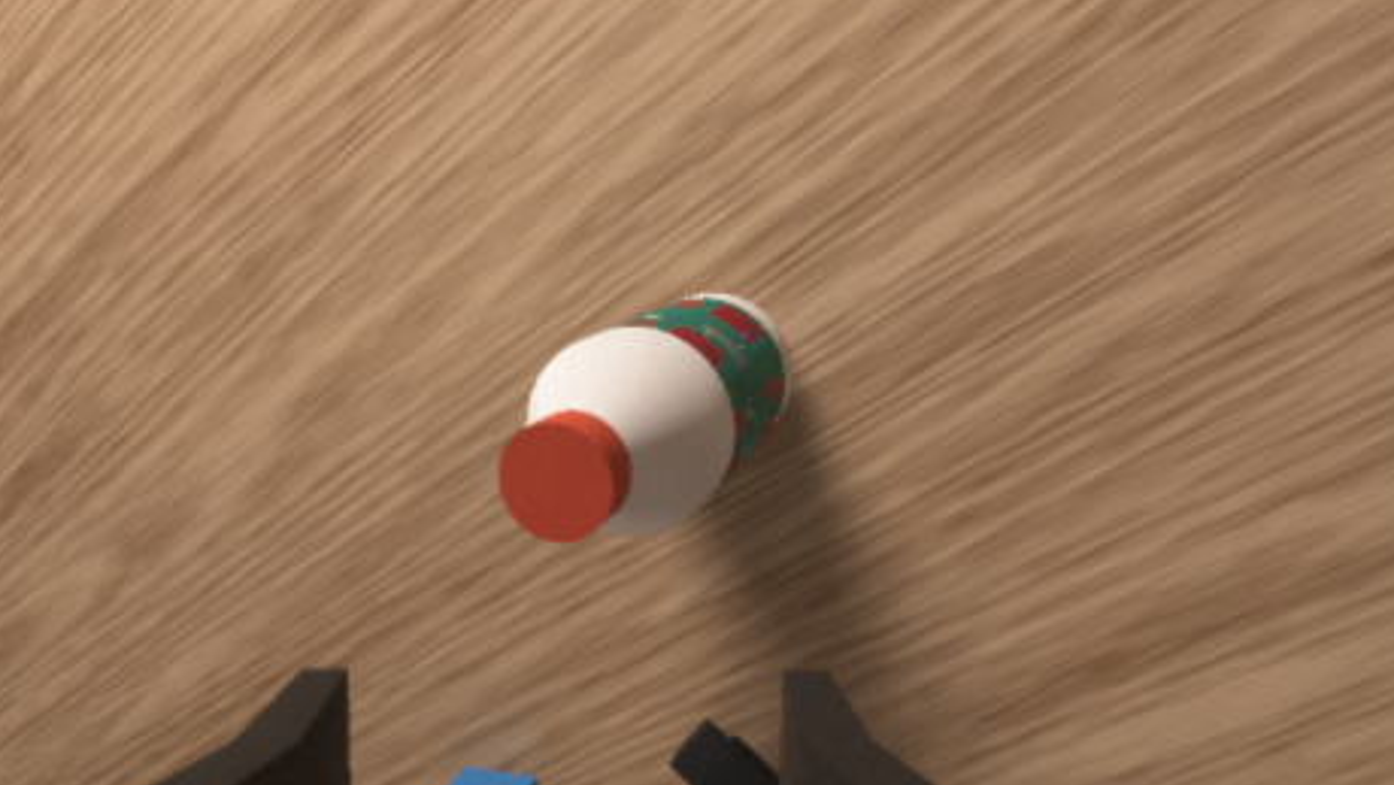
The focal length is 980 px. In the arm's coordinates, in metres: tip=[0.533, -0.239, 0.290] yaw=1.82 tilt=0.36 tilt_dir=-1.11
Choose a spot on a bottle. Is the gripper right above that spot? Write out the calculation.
Bottle: pixel (646, 419)
Spot straight below the gripper: (810, 420)
Gap right in the image ≈ -0.021 m
Gap up in the image ≈ 0.027 m
Image right, in the arm's axes = (cos(yaw), sin(yaw)) = (cos(1.82), sin(1.82)) = (-0.247, 0.969)
Image up, in the arm's axes = (-sin(yaw), cos(yaw)) = (-0.969, -0.247)
Move = gap right × image right + gap up × image up = -0.021 × (-0.247, 0.969) + 0.027 × (-0.969, -0.247) = (-0.021, -0.027) m
Goal = tip + move = (0.533, -0.239) + (-0.021, -0.027) = (0.512, -0.266) m
Length of the move = √((-0.021)² + (-0.027)²) = 0.034 m
Lined up (within 0.02 m)? 0.034 ≥ 0.02, so no
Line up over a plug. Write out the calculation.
Plug: pixel (734, 783)
Spot straight below the gripper: (810, 420)
Gap right in the image ≈ -0.019 m
Gap up in the image ≈ -0.140 m
Image right, in the arm's axes = (cos(yaw), sin(yaw)) = (cos(1.82), sin(1.82)) = (-0.247, 0.969)
Image up, in the arm's axes = (-sin(yaw), cos(yaw)) = (-0.969, -0.247)
Move = gap right × image right + gap up × image up = -0.019 × (-0.247, 0.969) + (-0.140) × (-0.969, -0.247) = (0.140, 0.016) m
Goal = tip + move = (0.533, -0.239) + (0.140, 0.016) = (0.673, -0.223) m
Length of the move = √(0.140² + 0.016²) = 0.141 m
Lined up already (within 0.02 m)? 0.141 ≥ 0.02, so no
